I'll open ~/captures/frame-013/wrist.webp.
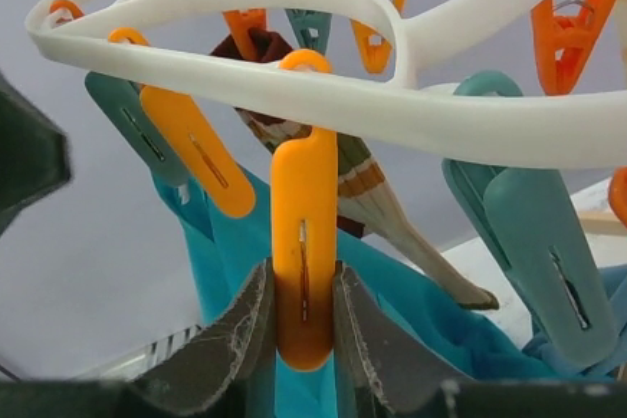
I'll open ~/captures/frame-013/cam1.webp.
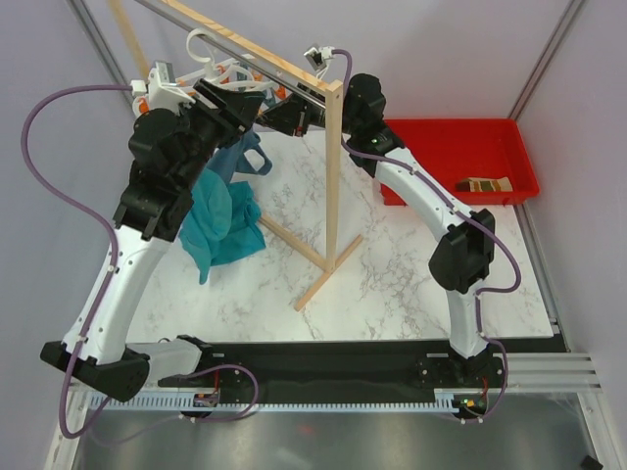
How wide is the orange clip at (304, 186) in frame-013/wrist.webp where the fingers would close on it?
15 mm
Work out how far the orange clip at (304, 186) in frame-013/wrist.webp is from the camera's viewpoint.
129 mm
